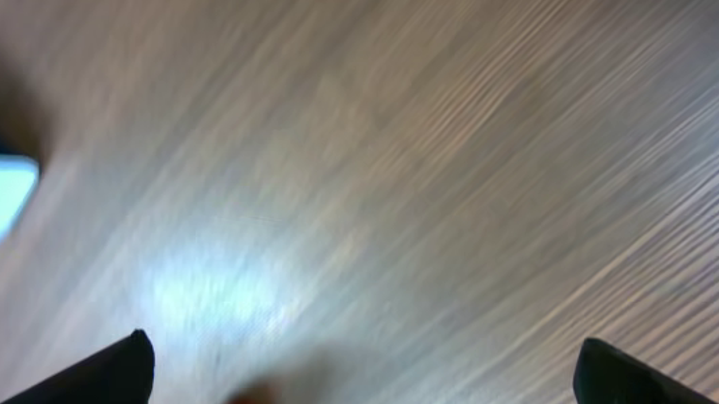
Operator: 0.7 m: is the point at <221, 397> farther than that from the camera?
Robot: no
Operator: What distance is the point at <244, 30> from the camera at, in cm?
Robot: 30.5 cm.
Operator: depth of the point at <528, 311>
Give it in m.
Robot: 0.295 m or so.
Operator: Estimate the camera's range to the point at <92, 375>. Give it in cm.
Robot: 7.5 cm.
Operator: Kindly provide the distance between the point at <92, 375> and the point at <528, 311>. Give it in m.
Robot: Around 0.276 m, point to point.
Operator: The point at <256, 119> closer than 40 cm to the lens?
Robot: yes
